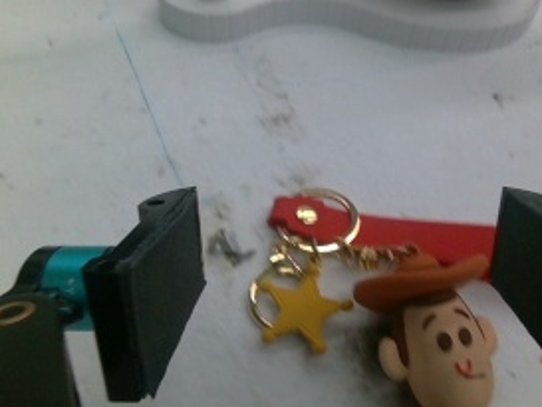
Seen from the camera, of the red strap seen at (429,235) and the cowboy doll seen at (439,350) the further one is the red strap.
In the real scene, the red strap seen at (429,235) and pixel (511,330) are separated by 4 centimeters, point to point.
Comparing the yellow star seen at (302,312) with pixel (451,344), the object at greater depth is the yellow star seen at (302,312).
From the camera's viewpoint, the farther of pixel (511,330) and pixel (445,346) is pixel (511,330).
Measured from the camera, pixel (324,203) is 17 centimeters away.
Measured from the camera, pixel (513,402) is 13 centimeters away.
From the lens, pixel (505,88) is about 23 centimeters away.
